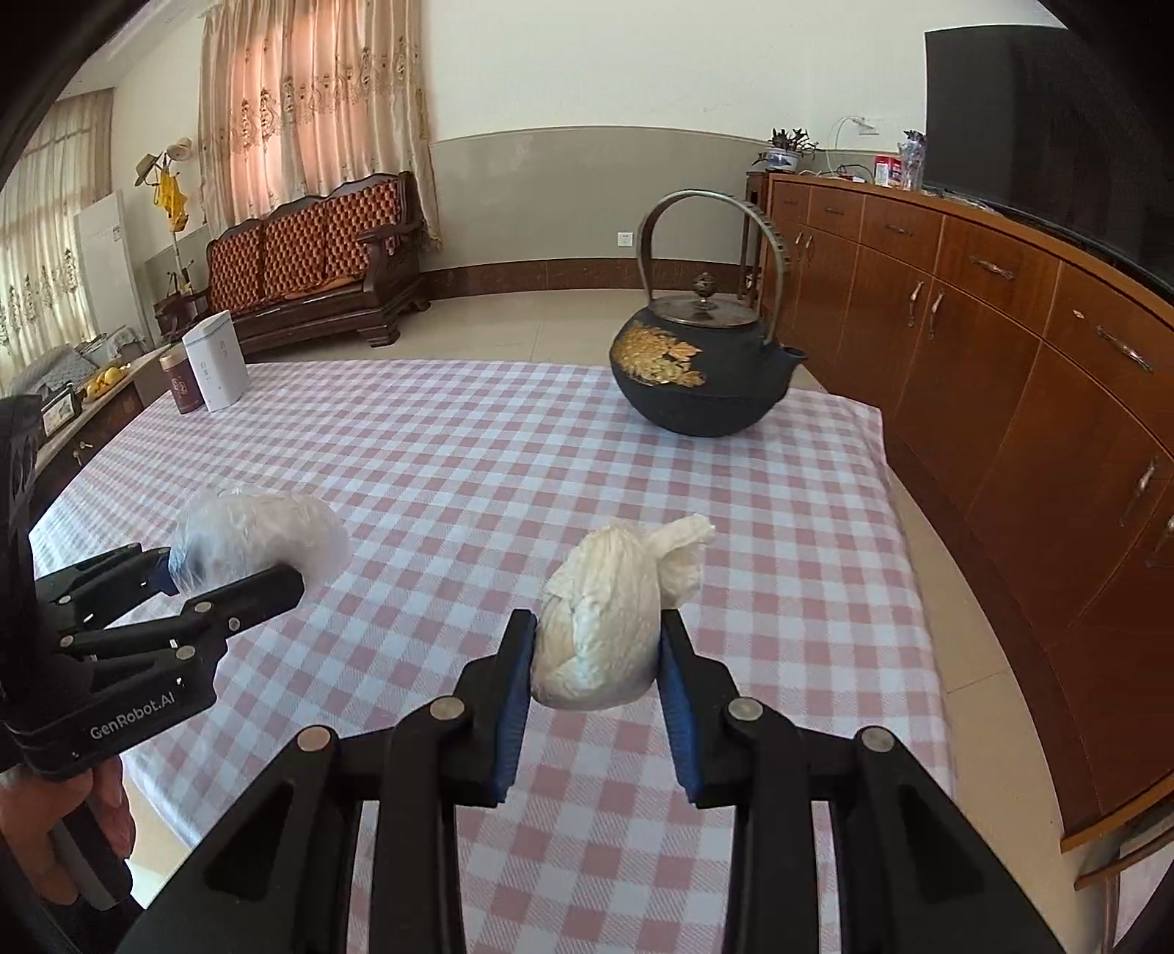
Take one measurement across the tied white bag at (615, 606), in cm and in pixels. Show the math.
Real size ≈ 2.9 cm
Opposite edges: (553, 575), (659, 628)
Size in pixels = sqrt((659 - 553)^2 + (628 - 575)^2) = 119 px
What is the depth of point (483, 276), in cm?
228.4
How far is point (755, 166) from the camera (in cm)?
178.5
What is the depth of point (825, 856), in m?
0.12
